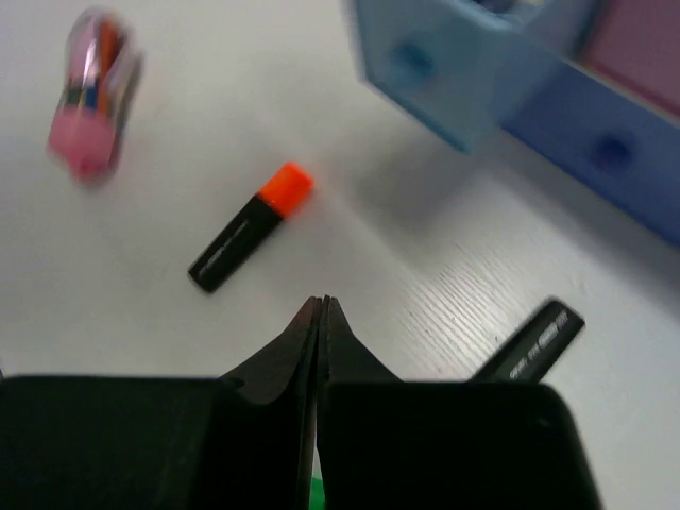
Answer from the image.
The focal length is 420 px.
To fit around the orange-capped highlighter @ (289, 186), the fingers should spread 1.0 in.
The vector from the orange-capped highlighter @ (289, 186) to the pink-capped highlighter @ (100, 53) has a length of 7.6 in.
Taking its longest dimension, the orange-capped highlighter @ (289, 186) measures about 4.1 in.
